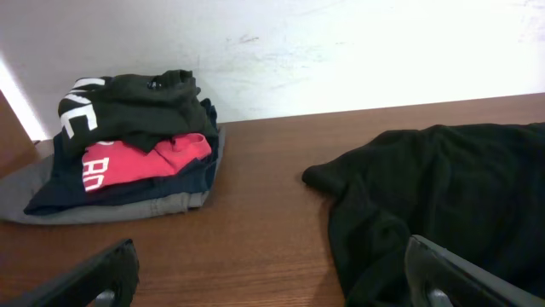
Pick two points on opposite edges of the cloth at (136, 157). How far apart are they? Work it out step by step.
True size ≈ 15.9 cm
Endpoints: (84, 168), (208, 144)
Apparent size = √((208 − 84)² + (168 − 144)²) = 126 px
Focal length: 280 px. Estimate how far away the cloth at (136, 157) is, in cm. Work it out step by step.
Distance = focal length × true size ÷ apparent size = 280 × 15.9 ÷ 126 = 35.3 cm
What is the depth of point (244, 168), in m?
0.45
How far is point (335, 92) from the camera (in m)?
0.60
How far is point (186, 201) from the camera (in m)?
0.36
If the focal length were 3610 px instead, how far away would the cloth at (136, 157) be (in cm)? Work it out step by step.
Distance = focal length × true size ÷ apparent size = 3610 × 15.9 ÷ 126 = 455.5 cm
